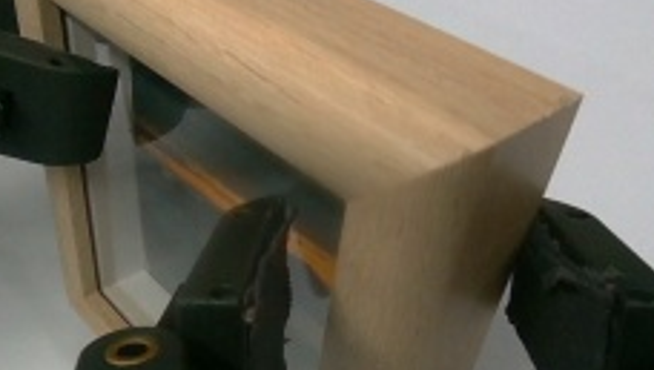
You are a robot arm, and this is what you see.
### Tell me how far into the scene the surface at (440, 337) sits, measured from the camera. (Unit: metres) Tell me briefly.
Measured from the camera, the surface at (440, 337) is 0.081 metres away.

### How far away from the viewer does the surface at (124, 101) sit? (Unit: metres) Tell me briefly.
The surface at (124, 101) lies at roughly 0.130 metres from the camera.

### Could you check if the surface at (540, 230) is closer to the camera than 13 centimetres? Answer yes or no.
Yes

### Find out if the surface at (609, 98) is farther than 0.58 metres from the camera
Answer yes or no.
No

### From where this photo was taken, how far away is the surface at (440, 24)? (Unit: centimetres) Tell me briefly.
In this image, the depth of the surface at (440, 24) is roughly 28.5 centimetres.

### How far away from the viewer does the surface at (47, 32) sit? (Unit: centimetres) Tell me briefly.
In this image, the depth of the surface at (47, 32) is roughly 12.4 centimetres.

